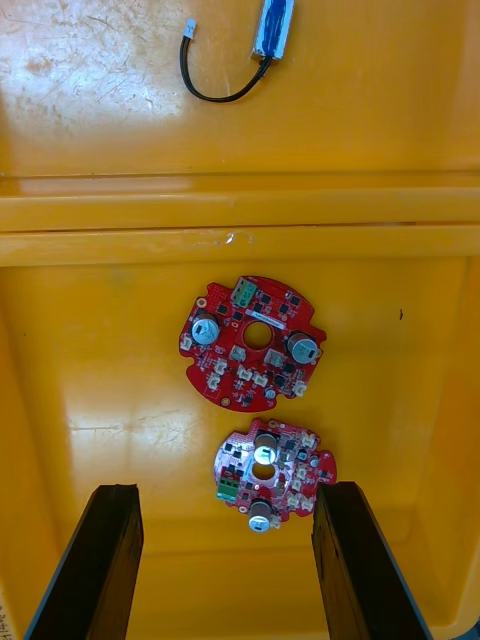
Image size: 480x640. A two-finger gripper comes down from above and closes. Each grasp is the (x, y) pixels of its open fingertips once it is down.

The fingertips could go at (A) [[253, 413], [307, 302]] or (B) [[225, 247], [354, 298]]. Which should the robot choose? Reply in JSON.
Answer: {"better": "A", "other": "misses"}

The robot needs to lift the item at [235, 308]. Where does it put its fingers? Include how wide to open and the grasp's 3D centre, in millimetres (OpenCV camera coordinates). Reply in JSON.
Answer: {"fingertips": [[169, 364], [265, 276]], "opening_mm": 87, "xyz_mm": [-10, 8, 253]}

